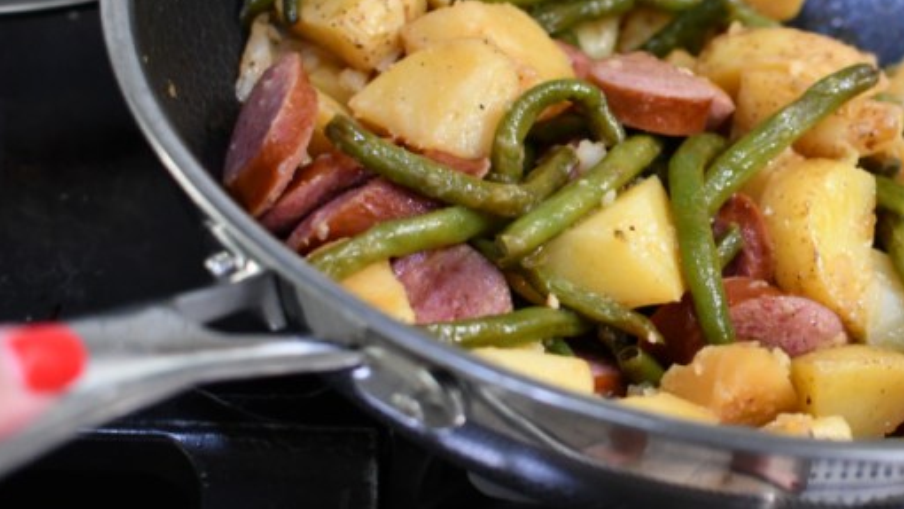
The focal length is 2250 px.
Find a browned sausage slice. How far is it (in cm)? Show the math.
Location: (754, 320)
Edges: (651, 321), (841, 320)
Apparent size = sqrt((841 - 651)^2 + (321 - 320)^2) = 190 px
True size: about 4.0 cm
Depth = focal length * true size / apparent size = 2250 * 4.0 / 190 = 47.4 cm
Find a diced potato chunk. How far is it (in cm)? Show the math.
Location: (789, 77)
Edges: (708, 43), (899, 137)
Apparent size = sqrt((899 - 708)^2 + (137 - 43)^2) = 213 px
True size: about 4.9 cm
Depth = focal length * true size / apparent size = 2250 * 4.9 / 213 = 51.8 cm
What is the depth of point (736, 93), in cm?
52.7
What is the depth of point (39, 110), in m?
0.53
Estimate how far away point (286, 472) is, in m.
0.47
